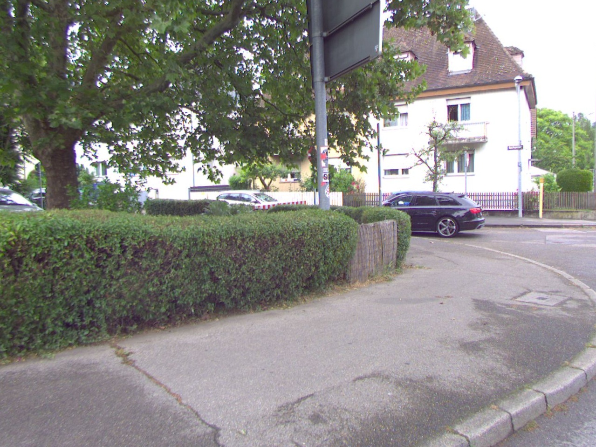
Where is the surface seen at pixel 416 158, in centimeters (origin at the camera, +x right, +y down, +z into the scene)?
(699, -372, 2745)

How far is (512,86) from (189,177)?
22935mm

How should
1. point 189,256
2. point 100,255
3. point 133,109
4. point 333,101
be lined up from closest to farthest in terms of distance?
point 100,255 < point 189,256 < point 133,109 < point 333,101

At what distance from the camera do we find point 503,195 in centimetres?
2187

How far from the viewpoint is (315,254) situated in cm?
571

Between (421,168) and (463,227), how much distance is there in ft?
41.5

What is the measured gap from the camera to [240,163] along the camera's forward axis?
13073 mm

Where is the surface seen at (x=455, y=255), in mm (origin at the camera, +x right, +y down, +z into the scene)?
(3354, 644, 10035)

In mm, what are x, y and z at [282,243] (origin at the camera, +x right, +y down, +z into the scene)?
(-177, 217, 5305)

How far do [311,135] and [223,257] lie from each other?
20.7 feet

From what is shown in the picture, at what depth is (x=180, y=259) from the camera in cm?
435

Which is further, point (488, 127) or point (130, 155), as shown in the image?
point (488, 127)

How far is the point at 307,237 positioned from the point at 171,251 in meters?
1.75

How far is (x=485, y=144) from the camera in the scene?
2559 cm

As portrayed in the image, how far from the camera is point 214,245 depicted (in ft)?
15.4

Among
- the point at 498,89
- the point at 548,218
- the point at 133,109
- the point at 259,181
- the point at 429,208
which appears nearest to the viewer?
the point at 133,109

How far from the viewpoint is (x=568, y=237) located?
14494 mm

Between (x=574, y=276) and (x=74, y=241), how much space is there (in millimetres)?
7799

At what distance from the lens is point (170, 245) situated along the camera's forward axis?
435cm

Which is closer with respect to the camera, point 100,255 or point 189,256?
point 100,255

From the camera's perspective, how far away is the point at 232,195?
24671 mm

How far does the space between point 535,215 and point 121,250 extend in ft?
69.0

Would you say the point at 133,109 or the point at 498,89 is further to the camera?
the point at 498,89
